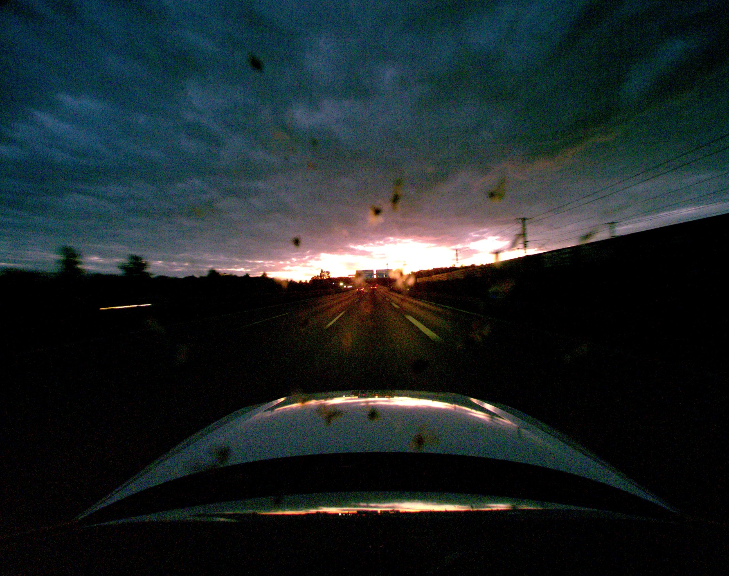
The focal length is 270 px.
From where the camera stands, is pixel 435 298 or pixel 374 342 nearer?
pixel 374 342

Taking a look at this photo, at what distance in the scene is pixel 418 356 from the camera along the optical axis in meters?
5.81

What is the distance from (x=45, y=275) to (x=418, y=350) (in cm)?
4764

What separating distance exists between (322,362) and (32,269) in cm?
4737

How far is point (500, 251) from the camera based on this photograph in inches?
579

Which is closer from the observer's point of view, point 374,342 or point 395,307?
point 374,342

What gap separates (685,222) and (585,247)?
8801mm

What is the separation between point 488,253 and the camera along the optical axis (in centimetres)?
1638

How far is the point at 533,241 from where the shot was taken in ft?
179

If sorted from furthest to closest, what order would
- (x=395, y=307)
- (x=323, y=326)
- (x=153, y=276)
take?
1. (x=153, y=276)
2. (x=395, y=307)
3. (x=323, y=326)

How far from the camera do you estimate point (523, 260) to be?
38287 millimetres

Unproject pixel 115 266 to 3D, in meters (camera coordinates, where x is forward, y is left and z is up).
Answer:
(42.89, 39.92, 3.09)

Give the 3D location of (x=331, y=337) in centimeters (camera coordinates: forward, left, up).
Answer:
(827, 117, -154)

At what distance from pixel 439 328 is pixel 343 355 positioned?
4.69 meters

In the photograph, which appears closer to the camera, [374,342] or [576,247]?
[374,342]

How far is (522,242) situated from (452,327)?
2084 inches

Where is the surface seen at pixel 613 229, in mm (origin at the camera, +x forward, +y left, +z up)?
(61568, -55026, 12587)

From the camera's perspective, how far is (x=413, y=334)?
335 inches

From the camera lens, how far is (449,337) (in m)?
7.99

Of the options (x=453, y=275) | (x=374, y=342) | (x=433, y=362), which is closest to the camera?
(x=433, y=362)

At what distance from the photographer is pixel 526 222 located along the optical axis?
53.6m

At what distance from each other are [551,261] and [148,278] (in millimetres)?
59260

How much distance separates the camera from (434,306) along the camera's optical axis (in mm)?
19948
